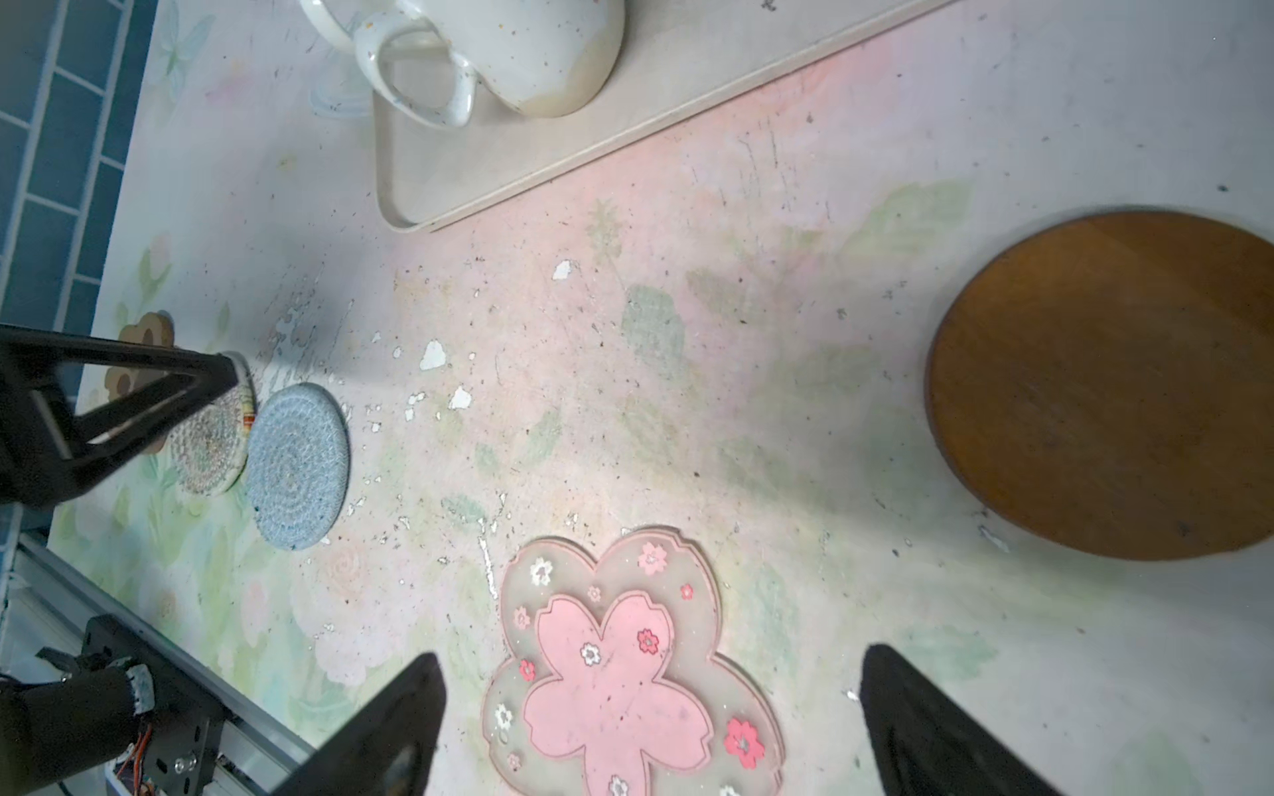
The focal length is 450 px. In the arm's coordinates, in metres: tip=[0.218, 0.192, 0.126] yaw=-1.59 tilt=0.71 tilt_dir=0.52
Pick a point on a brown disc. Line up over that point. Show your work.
Brown disc: pixel (1110, 385)
Where the gripper would land: (747, 570)
Offset right in the picture ~ 0.126 m
Offset up in the picture ~ 0.066 m
Picture right, in the arm's axes = (cos(yaw), sin(yaw)) = (cos(-1.59), sin(-1.59)) = (-0.019, -1.000)
Picture up, in the arm's axes = (-sin(yaw), cos(yaw)) = (1.000, -0.019)
Move = offset right * picture right + offset up * picture up = 0.126 * (-0.019, -1.000) + 0.066 * (1.000, -0.019) = (0.064, -0.127) m
New position = tip + move = (0.218, 0.192) + (0.064, -0.127) = (0.282, 0.065) m
Distance to move = sqrt(0.064**2 + (-0.127)**2) = 0.142 m
Lined up before the move (within 0.02 m)? 0.142 >= 0.02, so no
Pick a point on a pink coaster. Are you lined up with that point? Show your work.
Pink coaster: pixel (614, 675)
Where the gripper would land: (747, 570)
Offset right in the picture ~ -0.065 m
Offset up in the picture ~ -0.050 m
Picture right, in the arm's axes = (cos(yaw), sin(yaw)) = (cos(-1.59), sin(-1.59)) = (-0.019, -1.000)
Picture up, in the arm's axes = (-sin(yaw), cos(yaw)) = (1.000, -0.019)
Move = offset right * picture right + offset up * picture up = -0.065 * (-0.019, -1.000) + (-0.050) * (1.000, -0.019) = (-0.049, 0.066) m
New position = tip + move = (0.218, 0.192) + (-0.049, 0.066) = (0.169, 0.258) m
Distance to move = sqrt((-0.049)**2 + 0.066**2) = 0.082 m
Lined up (within 0.02 m)? 0.082 >= 0.02, so no
